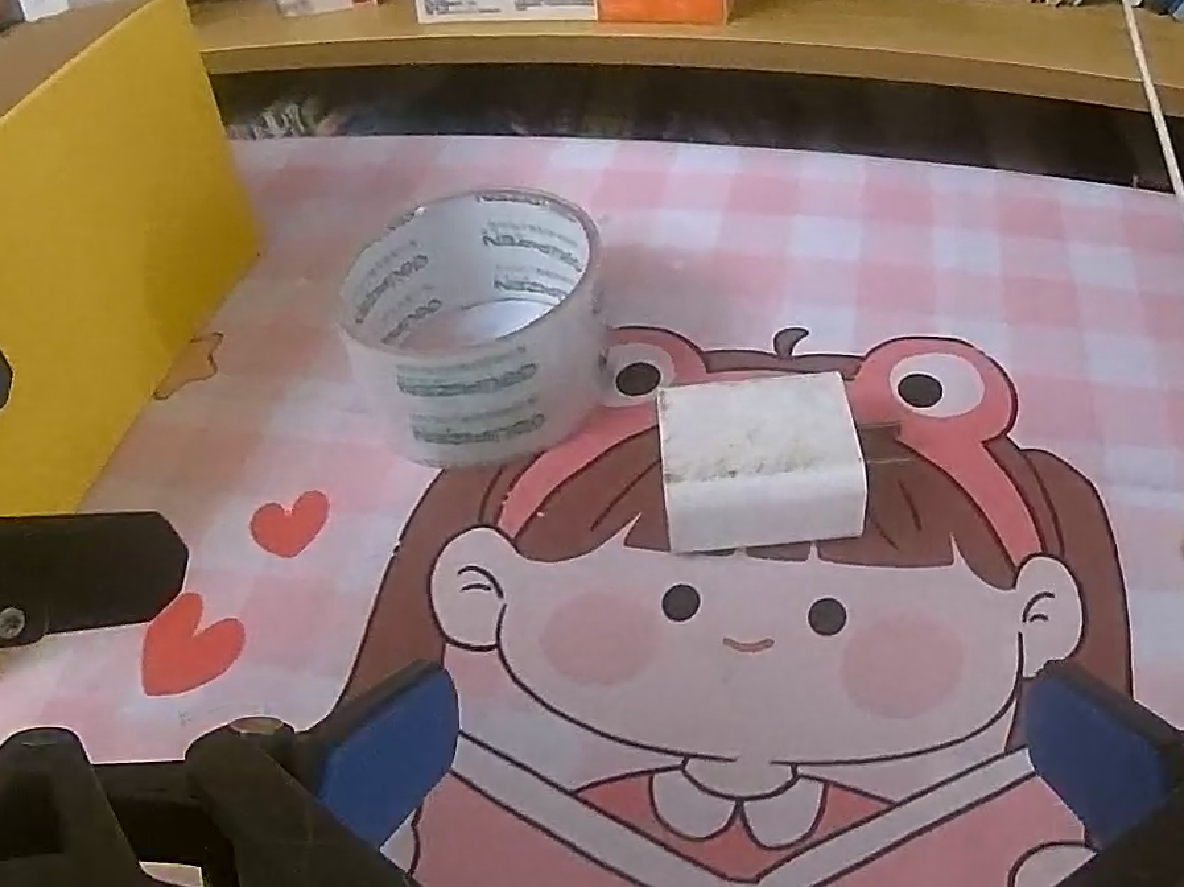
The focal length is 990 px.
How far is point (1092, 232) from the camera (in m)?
0.356
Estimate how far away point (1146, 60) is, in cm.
36.7
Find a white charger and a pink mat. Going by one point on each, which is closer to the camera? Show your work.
White charger: pixel (764, 458), depth ~ 24.5 cm
Pink mat: pixel (1035, 247), depth ~ 34.8 cm
Compare the depths: 24.5 < 34.8
Closer: white charger
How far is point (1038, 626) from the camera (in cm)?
24.0
